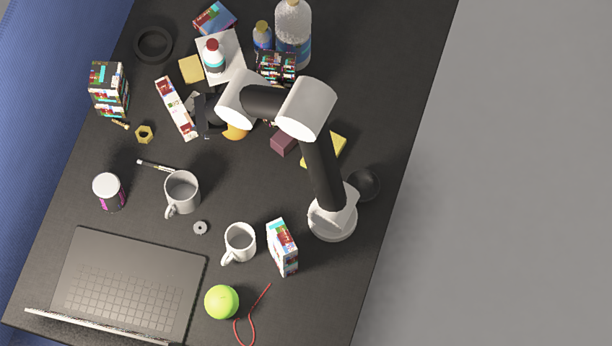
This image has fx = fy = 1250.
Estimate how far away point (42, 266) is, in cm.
301.1
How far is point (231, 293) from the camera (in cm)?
292.2
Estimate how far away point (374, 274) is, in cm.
382.5
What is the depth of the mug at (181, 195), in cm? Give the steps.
Real size ≈ 10.6 cm
Edges: (181, 170), (182, 213)
Apparent size = sqrt((182 - 181)^2 + (213 - 170)^2) = 43 px
Distance = focal length * real size / apparent size = 1250 * 10.6 / 43 = 308.1 cm
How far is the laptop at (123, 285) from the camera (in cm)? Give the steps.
Real size ≈ 32.9 cm
Edges: (61, 270), (194, 303)
Apparent size = sqrt((194 - 61)^2 + (303 - 270)^2) = 137 px
Distance = focal length * real size / apparent size = 1250 * 32.9 / 137 = 300.2 cm
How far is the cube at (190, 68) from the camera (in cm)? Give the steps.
Real size ≈ 6.5 cm
Edges: (187, 57), (195, 81)
Apparent size = sqrt((195 - 187)^2 + (81 - 57)^2) = 25 px
Distance = focal length * real size / apparent size = 1250 * 6.5 / 25 = 325.0 cm
